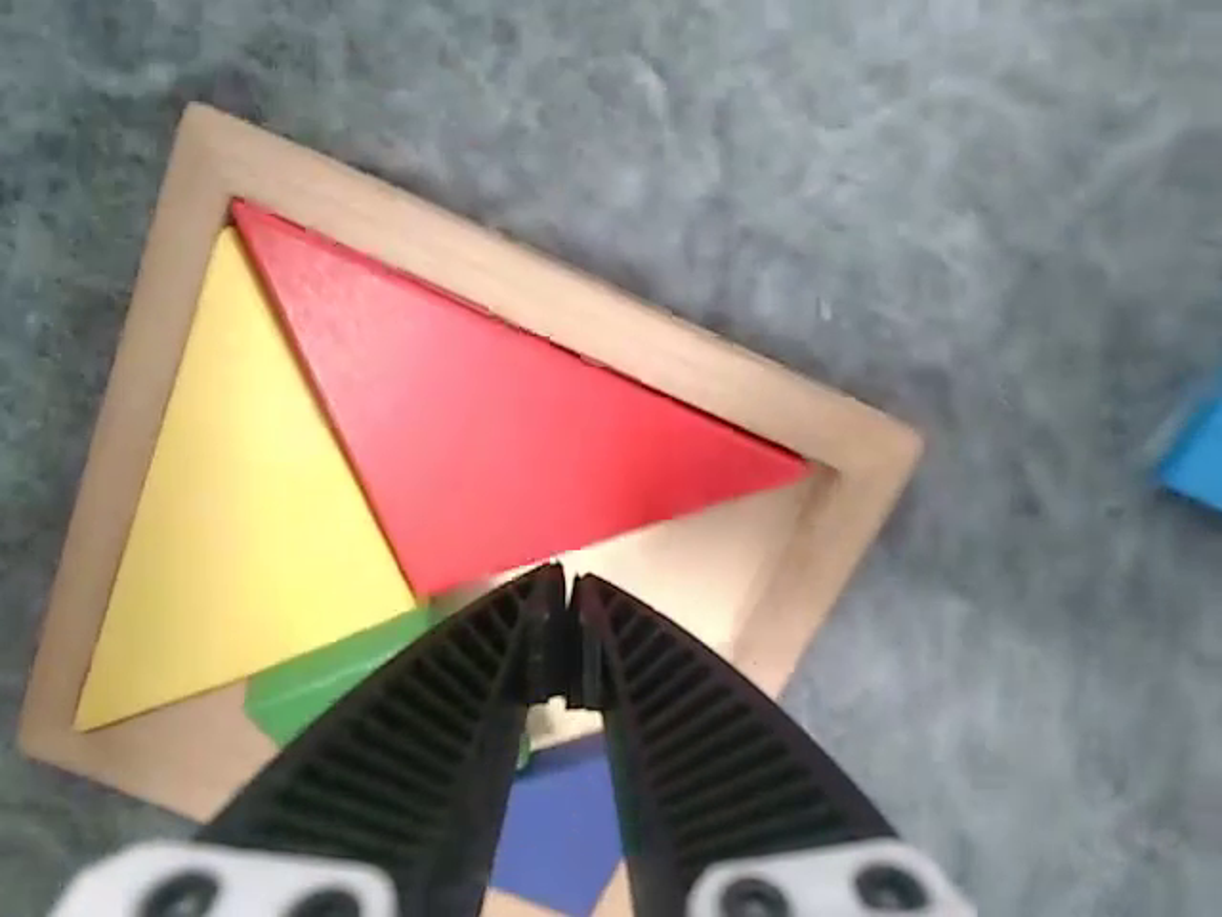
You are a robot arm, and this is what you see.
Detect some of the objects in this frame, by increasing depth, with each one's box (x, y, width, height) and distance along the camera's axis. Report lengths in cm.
- red triangle block: [233, 203, 575, 393]; 13.7 cm
- yellow triangle block: [76, 229, 338, 501]; 14.3 cm
- green block: [244, 606, 195, 141]; 14.6 cm
- wooden puzzle tray: [19, 105, 901, 715]; 14.7 cm
- dark blue block: [491, 737, 131, 180]; 16.1 cm

